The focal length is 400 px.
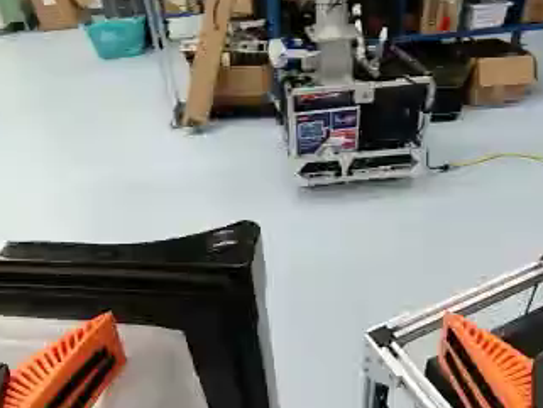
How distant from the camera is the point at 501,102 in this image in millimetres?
2367

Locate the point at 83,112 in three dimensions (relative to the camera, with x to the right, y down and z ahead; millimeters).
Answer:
(-1298, -623, 2870)

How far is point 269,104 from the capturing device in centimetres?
247.9

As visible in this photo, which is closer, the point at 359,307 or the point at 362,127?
the point at 359,307

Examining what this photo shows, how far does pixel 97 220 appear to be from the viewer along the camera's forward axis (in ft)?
5.58

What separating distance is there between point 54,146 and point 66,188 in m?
0.58

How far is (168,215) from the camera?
169.5 cm

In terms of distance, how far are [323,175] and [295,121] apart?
26.0 cm

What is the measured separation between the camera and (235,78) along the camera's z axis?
7.908 ft

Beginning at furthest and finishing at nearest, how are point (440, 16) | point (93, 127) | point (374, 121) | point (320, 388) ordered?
point (93, 127) > point (440, 16) > point (374, 121) > point (320, 388)

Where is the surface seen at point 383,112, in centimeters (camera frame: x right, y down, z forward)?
(42.8, -34.5, 157.7)

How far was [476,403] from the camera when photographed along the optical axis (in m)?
0.14

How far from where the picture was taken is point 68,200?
186.9 cm

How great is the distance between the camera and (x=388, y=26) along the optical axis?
87.36 inches

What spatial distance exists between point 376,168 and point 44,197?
1.52 metres

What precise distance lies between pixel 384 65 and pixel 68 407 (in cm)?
167.7

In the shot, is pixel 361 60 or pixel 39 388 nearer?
pixel 39 388

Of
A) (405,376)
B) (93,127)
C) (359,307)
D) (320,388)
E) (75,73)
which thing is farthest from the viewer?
(75,73)

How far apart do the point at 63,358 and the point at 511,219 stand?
1660 mm

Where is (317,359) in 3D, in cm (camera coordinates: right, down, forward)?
(12.1, 41.5, 104.3)

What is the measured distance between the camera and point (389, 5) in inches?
86.54

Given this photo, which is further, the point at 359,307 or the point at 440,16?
the point at 440,16

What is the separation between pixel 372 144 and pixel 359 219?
12.52 inches
